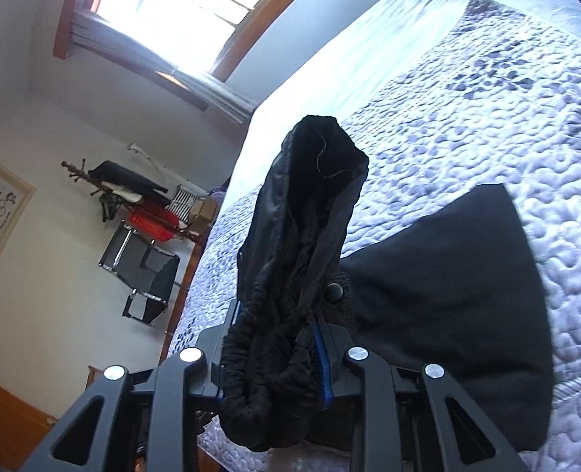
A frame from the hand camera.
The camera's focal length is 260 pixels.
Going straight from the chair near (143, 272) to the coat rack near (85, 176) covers 103.0 centimetres.
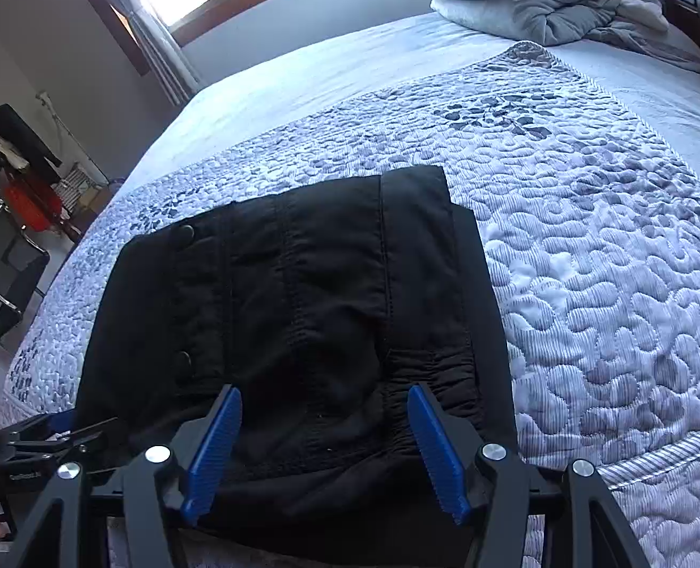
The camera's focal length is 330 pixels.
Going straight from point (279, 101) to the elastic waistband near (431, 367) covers 82.7 centimetres.
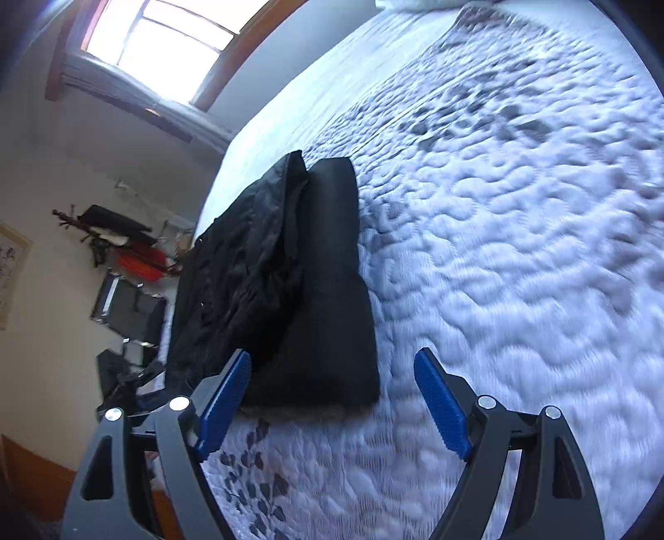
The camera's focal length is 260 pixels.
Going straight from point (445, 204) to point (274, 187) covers 12.8 centimetres.
